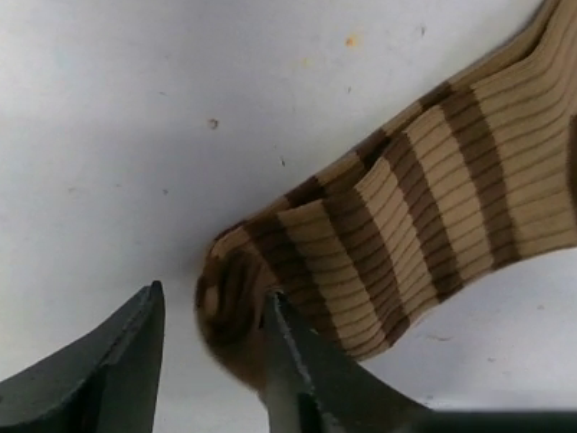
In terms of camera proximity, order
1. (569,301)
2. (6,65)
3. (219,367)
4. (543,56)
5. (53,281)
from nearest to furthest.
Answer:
(6,65) → (53,281) → (543,56) → (219,367) → (569,301)

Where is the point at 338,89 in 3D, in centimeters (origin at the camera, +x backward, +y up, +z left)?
(-16.1, 3.5, -1.4)

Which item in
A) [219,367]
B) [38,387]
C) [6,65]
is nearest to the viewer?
[38,387]

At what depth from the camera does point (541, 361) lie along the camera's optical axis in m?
0.276

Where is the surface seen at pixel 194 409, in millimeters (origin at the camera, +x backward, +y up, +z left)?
(-202, -71, 34)

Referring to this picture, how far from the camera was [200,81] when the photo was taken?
144mm

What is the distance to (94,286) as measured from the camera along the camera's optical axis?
6.32 inches

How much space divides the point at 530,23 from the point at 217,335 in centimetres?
13.3

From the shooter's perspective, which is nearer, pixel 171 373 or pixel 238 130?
pixel 238 130

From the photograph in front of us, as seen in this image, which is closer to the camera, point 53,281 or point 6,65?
point 6,65

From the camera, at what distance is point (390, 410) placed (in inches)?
2.88

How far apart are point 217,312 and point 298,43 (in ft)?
0.267

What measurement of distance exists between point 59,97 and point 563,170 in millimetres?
160

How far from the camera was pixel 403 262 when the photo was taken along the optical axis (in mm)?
194

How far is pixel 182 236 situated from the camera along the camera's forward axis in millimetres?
164

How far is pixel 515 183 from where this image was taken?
0.194m

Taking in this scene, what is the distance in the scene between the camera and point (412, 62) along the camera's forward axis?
0.544 ft

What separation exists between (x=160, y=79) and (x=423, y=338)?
15.2 cm

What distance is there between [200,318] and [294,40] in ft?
0.286

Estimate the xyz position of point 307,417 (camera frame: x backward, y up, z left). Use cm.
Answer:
(-7.6, -2.7, -0.2)

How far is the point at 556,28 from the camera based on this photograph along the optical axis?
0.174 metres

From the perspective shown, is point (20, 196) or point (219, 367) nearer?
point (20, 196)

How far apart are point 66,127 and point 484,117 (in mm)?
122
